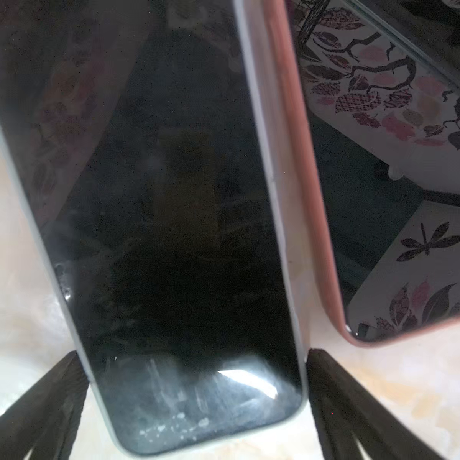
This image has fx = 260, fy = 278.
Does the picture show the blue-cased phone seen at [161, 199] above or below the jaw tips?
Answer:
above
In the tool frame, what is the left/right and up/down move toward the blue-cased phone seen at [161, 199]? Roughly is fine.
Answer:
1 centimeter left, then 6 centimeters up
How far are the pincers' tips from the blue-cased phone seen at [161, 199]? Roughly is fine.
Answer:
about 6 centimeters
